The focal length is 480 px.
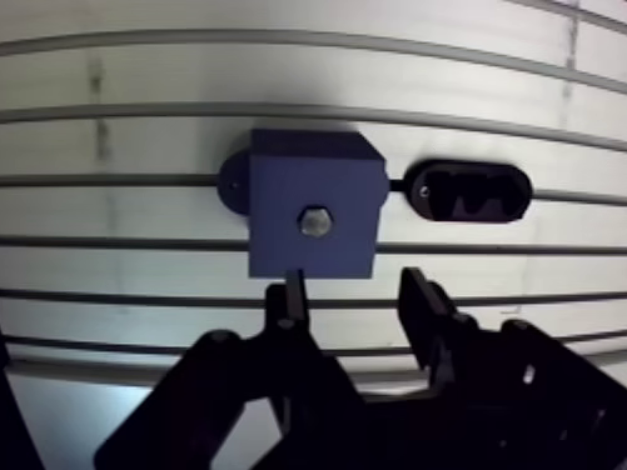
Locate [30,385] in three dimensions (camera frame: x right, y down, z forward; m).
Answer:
(-0.258, 0.141, 0.372)

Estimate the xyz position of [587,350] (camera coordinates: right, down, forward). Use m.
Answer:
(0.297, 0.122, 0.446)

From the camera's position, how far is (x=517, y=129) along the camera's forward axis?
341mm

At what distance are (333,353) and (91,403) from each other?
22.5cm

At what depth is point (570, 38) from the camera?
1.013ft

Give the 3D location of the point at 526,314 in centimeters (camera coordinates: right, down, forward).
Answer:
(19.8, 7.2, 41.1)

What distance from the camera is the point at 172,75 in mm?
294

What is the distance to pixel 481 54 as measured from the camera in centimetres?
31.6

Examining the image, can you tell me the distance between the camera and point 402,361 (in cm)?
41.5

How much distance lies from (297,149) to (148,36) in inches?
5.10

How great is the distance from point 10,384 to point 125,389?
119 millimetres

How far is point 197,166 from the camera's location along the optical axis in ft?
1.05

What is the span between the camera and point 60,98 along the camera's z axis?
288 mm

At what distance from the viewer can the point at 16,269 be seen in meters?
0.34

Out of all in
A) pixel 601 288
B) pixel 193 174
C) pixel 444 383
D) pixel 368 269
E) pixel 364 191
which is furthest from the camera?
pixel 601 288

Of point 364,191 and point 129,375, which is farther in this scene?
point 129,375

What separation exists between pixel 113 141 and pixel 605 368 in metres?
0.53

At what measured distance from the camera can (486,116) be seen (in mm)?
329

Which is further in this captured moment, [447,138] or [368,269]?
[447,138]

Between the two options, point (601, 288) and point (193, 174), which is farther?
point (601, 288)

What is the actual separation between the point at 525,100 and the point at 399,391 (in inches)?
10.66

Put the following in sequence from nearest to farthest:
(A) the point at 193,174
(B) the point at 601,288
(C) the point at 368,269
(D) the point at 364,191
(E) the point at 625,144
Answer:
(D) the point at 364,191 < (C) the point at 368,269 < (A) the point at 193,174 < (E) the point at 625,144 < (B) the point at 601,288

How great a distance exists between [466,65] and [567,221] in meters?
0.17
